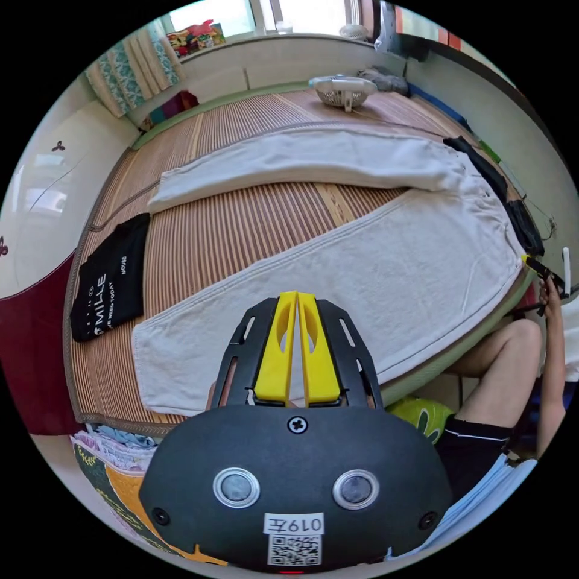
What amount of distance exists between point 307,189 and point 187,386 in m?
0.476

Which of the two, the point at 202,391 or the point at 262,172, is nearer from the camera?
the point at 202,391

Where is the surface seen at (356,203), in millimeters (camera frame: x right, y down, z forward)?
(140, -199, 326)

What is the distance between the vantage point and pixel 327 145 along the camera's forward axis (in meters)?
0.385

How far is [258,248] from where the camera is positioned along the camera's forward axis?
0.314 m

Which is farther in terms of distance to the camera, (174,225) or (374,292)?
(174,225)

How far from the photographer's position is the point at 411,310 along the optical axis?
0.263 meters

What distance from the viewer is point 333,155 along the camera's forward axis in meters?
0.369

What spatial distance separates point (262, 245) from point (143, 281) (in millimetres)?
322

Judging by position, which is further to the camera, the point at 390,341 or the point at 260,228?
the point at 260,228

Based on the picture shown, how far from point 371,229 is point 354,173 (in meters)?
0.155

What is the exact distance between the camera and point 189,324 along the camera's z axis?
0.917 ft

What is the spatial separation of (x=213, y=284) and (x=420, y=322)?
15.44 inches

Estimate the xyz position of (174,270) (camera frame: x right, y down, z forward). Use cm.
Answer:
(-26.1, -5.4, 32.2)

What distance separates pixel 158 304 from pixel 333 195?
45.5 cm

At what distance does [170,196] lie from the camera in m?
0.384

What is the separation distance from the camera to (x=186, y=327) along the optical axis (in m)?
0.279

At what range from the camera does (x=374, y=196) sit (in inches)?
12.94

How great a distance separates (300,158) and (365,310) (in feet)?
1.363

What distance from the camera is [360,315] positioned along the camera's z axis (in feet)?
0.860

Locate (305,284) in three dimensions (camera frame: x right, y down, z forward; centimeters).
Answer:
(2.1, -1.7, 27.9)
